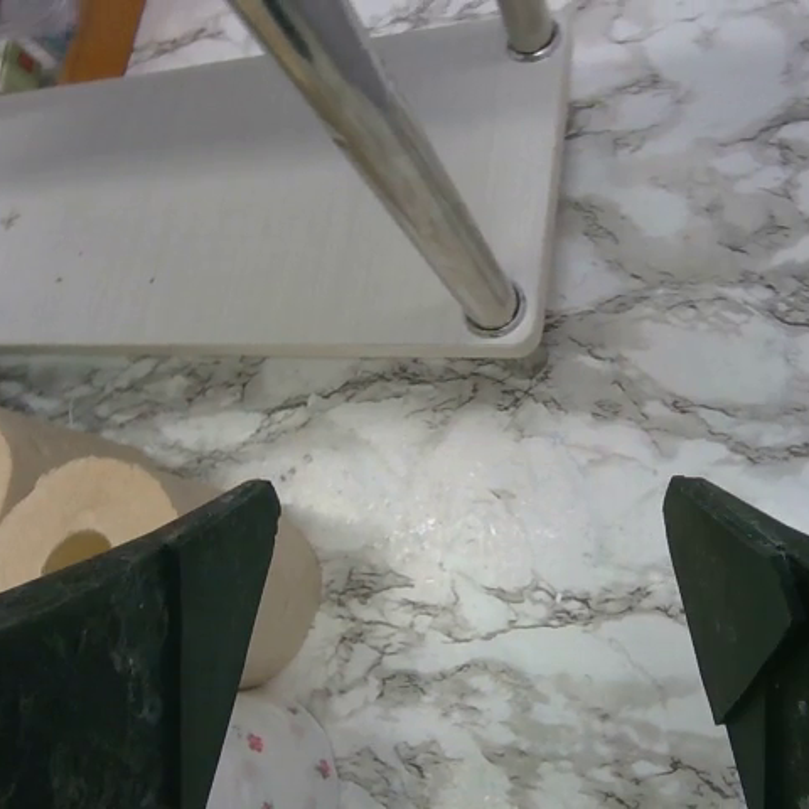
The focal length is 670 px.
Reading the camera's view from left to right, is the gripper reached before the tan roll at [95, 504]?
Answer: no
Would a small rightward shift of the gripper, as seen by the wrist camera, take it away from or toward the tan roll?
Answer: away from
